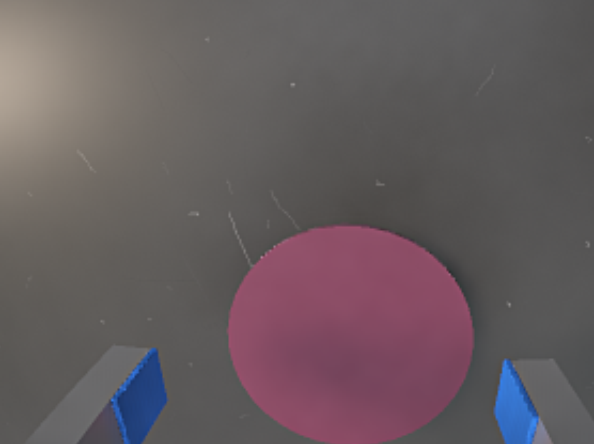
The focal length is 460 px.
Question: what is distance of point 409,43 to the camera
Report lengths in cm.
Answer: 13.7cm.

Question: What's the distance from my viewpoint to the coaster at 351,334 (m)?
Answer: It's roughly 0.156m from the lens.

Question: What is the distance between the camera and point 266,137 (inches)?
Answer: It's about 5.9in away.

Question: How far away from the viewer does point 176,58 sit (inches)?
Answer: Roughly 5.9in.

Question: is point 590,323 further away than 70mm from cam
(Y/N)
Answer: Y.

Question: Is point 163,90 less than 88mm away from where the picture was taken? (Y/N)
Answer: N.

